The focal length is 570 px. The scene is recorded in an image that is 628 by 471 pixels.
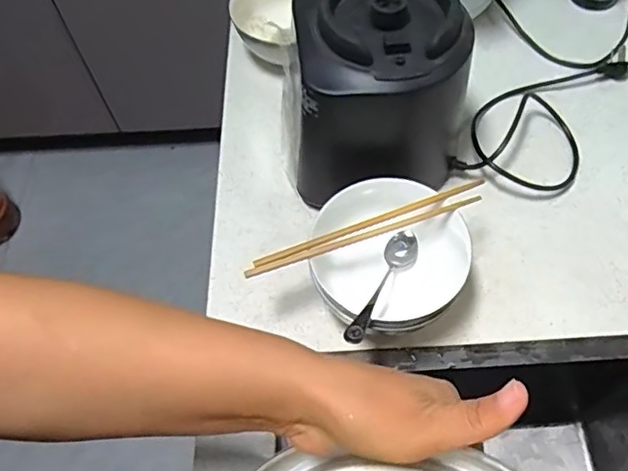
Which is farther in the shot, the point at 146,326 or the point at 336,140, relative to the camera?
the point at 336,140

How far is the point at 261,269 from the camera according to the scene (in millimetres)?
509

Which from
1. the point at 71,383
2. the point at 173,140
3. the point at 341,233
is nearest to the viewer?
the point at 71,383

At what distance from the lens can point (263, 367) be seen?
288 mm

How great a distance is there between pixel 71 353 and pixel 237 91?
51.5 centimetres

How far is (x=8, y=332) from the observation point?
0.290m

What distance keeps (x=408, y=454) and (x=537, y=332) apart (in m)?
0.335

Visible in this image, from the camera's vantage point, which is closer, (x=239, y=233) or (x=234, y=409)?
(x=234, y=409)

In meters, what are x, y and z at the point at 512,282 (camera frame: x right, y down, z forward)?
(0.207, 0.048, 0.581)

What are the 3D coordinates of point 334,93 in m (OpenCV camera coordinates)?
(0.019, -0.123, 0.498)

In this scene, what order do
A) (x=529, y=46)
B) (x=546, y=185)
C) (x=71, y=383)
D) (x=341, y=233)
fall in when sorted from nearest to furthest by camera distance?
(x=71, y=383)
(x=341, y=233)
(x=546, y=185)
(x=529, y=46)

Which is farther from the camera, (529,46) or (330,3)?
(529,46)

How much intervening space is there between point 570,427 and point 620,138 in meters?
0.361

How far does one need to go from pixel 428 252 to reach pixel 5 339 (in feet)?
1.214

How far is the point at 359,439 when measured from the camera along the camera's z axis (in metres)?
0.277

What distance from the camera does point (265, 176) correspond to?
67.5cm

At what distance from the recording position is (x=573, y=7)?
81.5cm

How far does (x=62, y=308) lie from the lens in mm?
302

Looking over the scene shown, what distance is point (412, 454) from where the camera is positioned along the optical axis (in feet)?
0.895

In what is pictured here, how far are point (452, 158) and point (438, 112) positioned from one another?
0.297 feet

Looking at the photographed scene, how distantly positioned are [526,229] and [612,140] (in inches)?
6.98

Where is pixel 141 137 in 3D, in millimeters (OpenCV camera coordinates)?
(-480, -276, 1662)

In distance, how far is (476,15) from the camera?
2.494 feet
